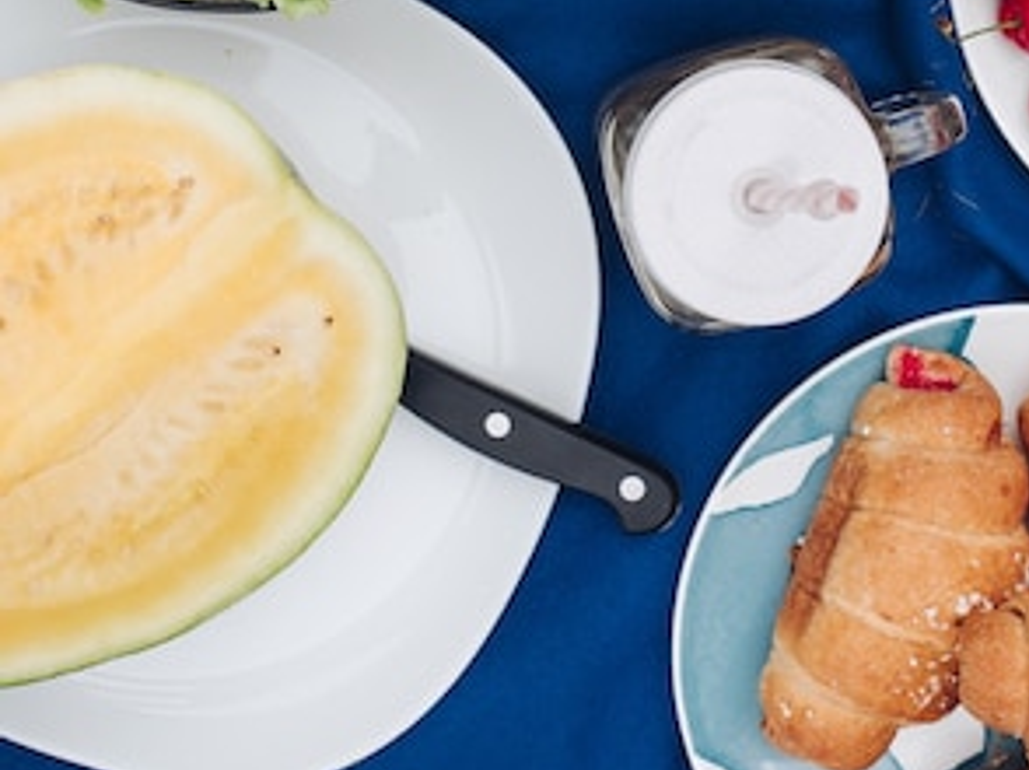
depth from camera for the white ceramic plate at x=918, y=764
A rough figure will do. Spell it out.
Nine hundred sixty-eight millimetres
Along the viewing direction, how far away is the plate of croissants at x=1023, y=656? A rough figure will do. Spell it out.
Nine hundred twenty millimetres
